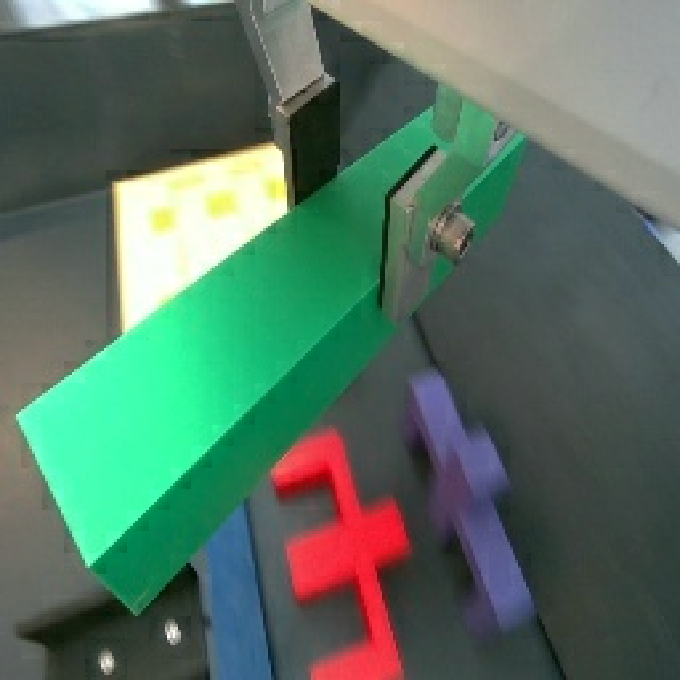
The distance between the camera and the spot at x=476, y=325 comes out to 432 mm.
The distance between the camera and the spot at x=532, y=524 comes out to 366 mm.
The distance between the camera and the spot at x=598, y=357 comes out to 344 mm.
